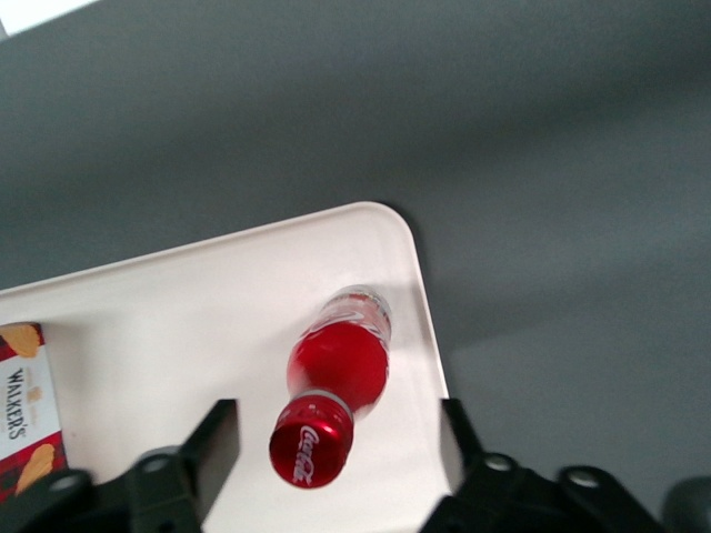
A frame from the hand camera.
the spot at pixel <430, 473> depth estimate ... 331 millimeters.
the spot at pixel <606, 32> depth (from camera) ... 291 millimeters.
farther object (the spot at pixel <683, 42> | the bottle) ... The spot at pixel <683, 42>.
